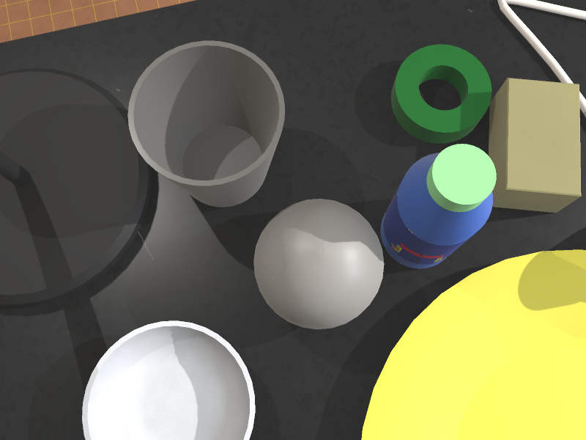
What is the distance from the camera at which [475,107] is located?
41.2 centimetres

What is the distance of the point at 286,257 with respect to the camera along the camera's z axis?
1.100ft

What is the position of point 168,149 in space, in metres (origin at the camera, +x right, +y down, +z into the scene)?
(-0.077, -0.043, 0.391)

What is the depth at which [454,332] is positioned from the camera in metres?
0.38

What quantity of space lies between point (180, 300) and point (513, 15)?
0.30 m

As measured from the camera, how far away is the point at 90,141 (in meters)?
0.41

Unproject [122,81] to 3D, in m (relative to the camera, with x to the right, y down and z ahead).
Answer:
(-0.117, -0.094, 0.437)

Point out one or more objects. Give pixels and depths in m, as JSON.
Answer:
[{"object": "box", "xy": [535, 144], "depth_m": 0.384}]

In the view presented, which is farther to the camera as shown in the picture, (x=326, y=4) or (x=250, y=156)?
(x=326, y=4)

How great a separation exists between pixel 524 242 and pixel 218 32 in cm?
25.0

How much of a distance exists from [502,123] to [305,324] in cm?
17.7

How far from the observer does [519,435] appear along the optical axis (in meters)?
0.38

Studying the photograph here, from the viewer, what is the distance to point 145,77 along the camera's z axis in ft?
1.13

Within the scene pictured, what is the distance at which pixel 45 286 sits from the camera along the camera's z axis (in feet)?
1.26

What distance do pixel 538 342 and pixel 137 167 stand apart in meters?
0.27

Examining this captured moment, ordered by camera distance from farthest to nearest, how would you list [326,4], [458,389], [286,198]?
[326,4]
[286,198]
[458,389]

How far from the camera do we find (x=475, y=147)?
0.30 metres

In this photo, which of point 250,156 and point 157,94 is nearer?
point 157,94
